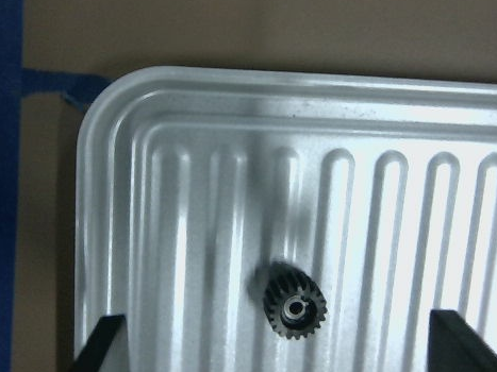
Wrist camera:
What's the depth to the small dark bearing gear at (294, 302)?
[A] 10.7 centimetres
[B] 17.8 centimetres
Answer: B
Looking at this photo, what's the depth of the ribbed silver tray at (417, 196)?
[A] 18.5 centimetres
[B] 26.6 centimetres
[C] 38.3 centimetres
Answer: A
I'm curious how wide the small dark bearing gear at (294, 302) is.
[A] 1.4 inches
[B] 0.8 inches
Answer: B
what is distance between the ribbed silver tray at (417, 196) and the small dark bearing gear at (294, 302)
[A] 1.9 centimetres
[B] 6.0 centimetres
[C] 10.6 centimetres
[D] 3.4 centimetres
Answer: B
